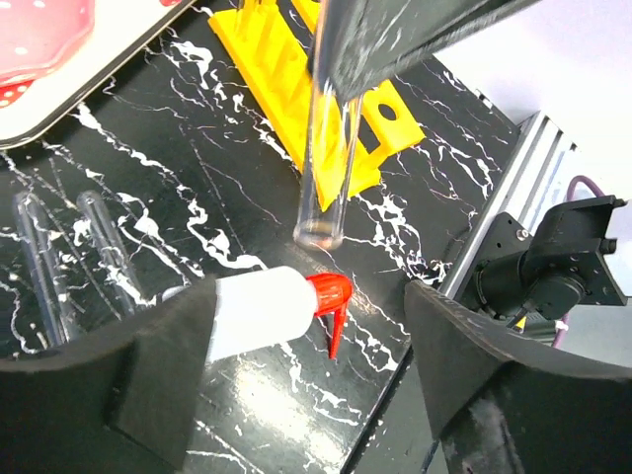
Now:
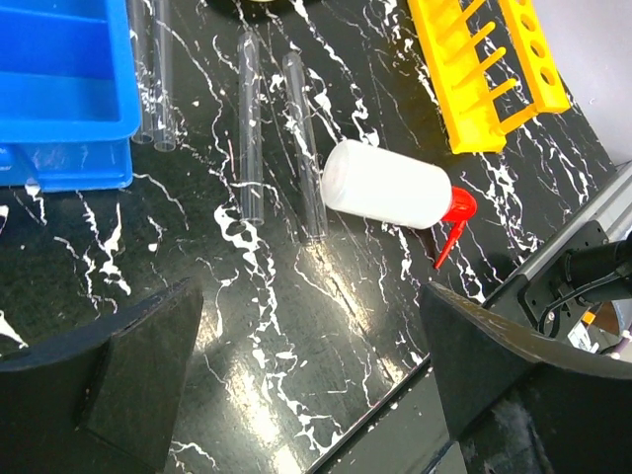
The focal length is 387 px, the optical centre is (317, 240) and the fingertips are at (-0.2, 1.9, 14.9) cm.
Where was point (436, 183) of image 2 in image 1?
[296, 286]
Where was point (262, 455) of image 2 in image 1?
out of view
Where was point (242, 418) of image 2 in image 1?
out of view
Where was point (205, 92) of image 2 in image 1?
out of view
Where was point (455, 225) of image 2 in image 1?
[336, 311]
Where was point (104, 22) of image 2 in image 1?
out of view
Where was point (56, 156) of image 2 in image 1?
out of view
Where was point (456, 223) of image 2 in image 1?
[336, 310]
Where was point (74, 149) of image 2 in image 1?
out of view
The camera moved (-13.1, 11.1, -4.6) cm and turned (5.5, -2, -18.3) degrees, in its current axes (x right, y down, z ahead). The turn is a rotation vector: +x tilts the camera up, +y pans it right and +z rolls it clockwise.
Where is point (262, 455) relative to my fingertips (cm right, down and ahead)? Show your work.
Same point in image 1: out of view, so can't triangulate
Depth by eye ~ 26.8 cm
Right of the camera ~ -3.9 cm
Down from the camera ~ 15.1 cm
Offset = (right, down, depth) - fingertips = (-3.9, 15.1, 26.8) - (-0.2, 1.9, 14.9) = (-3.7, 13.2, 11.9) cm
If I closed now, would that point be between the fingertips? no
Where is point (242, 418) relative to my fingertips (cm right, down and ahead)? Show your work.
Same point in image 1: out of view, so can't triangulate
Depth by eye ~ 26.9 cm
Right of the camera ~ -5.3 cm
Down from the camera ~ 12.5 cm
Offset = (right, down, depth) - fingertips = (-5.3, 12.5, 26.9) - (-0.2, 1.9, 14.9) = (-5.1, 10.6, 12.0) cm
If I closed now, would that point be between the fingertips? no
